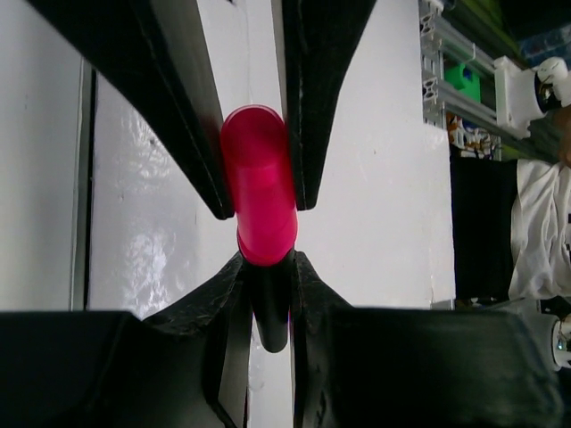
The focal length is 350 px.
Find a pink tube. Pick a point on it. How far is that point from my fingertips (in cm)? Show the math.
Where the fingertips would meet: at (271, 256), depth ≈ 14.9 cm
Pink tube: at (252, 135), depth ≈ 7.6 cm
Forward = object depth - fingertip depth = 7.6 - 14.9 = -7.3 cm
Right of the fingertips ≈ -0.1 cm
Down from the fingertips ≈ -3.4 cm
Total distance = √(forward² + right² + down²) = √((-7.3)² + (-0.1)² + (-3.4)²) = 8.1 cm
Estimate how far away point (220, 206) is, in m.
0.09
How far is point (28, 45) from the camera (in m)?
0.26
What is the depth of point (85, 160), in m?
0.28
